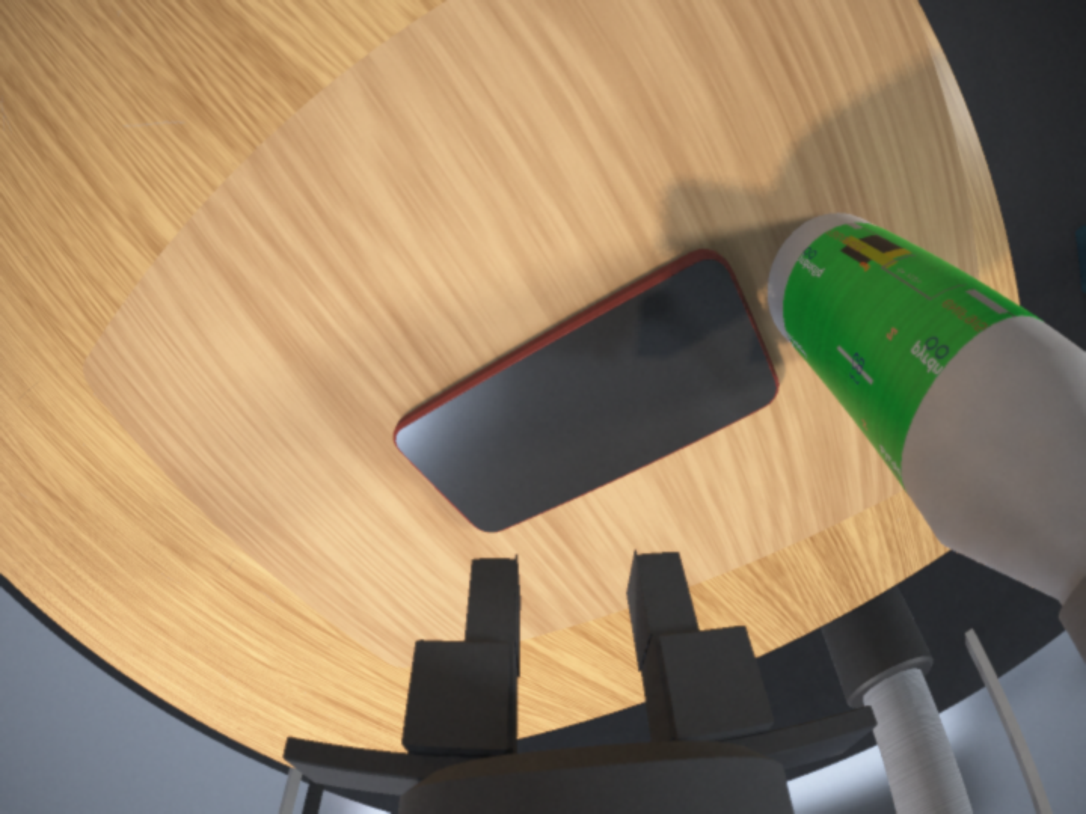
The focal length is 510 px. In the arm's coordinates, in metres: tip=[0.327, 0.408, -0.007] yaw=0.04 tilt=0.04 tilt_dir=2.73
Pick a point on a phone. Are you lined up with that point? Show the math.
Phone: pixel (596, 397)
Where the gripper would land: (568, 424)
Gap right in the image ≈ 0.011 m
Gap up in the image ≈ 0.013 m
Image right, in the arm's axes = (cos(yaw), sin(yaw)) = (cos(0.04), sin(0.04)) = (0.999, 0.040)
Image up, in the arm's axes = (-sin(yaw), cos(yaw)) = (-0.040, 0.999)
Move = gap right × image right + gap up × image up = 0.011 × (0.999, 0.040) + 0.013 × (-0.040, 0.999) = (0.010, 0.013) m
Goal = tip + move = (0.327, 0.408) + (0.010, 0.013) = (0.337, 0.421) m
Distance to move = √(0.010² + 0.013²) = 0.016 m
Lined up (within 0.02 m)? 0.016 < 0.02, so yes
